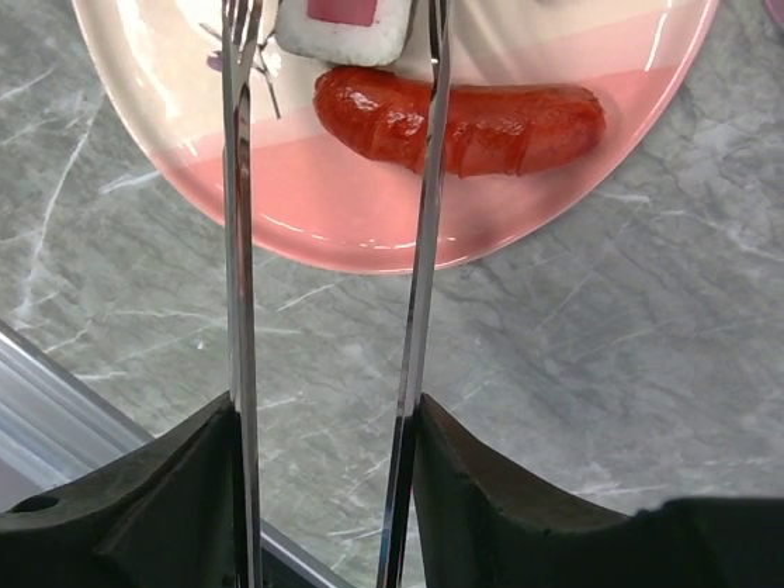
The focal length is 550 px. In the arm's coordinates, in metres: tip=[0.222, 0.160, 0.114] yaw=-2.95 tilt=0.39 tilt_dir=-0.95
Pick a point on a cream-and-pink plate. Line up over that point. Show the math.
Cream-and-pink plate: at (332, 210)
Where the gripper would land: (371, 271)
Error right in the image ≈ -0.018 m
Error up in the image ≈ 0.023 m
Image right, in the arm's axes = (cos(yaw), sin(yaw)) = (cos(-2.95), sin(-2.95)) = (-0.982, -0.190)
Image up, in the arm's axes = (-sin(yaw), cos(yaw)) = (0.190, -0.982)
Move = error right × image right + error up × image up = -0.018 × (-0.982, -0.190) + 0.023 × (0.190, -0.982) = (0.022, -0.019) m
Target = tip + move = (0.222, 0.160) + (0.022, -0.019) = (0.244, 0.141) m
Length of the move = √(0.022² + (-0.019)²) = 0.029 m
Lined up before moving (within 0.02 m)? 0.029 ≥ 0.02, so no
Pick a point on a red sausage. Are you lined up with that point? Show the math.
Red sausage: at (505, 130)
Where the gripper would land: (371, 271)
Error right in the image ≈ 0.043 m
Error up in the image ≈ 0.059 m
Image right, in the arm's axes = (cos(yaw), sin(yaw)) = (cos(-2.95), sin(-2.95)) = (-0.982, -0.190)
Image up, in the arm's axes = (-sin(yaw), cos(yaw)) = (0.190, -0.982)
Move = error right × image right + error up × image up = 0.043 × (-0.982, -0.190) + 0.059 × (0.190, -0.982) = (-0.031, -0.066) m
Target = tip + move = (0.222, 0.160) + (-0.031, -0.066) = (0.191, 0.094) m
Length of the move = √((-0.031)² + (-0.066)²) = 0.073 m
Lined up (within 0.02 m)? 0.073 ≥ 0.02, so no
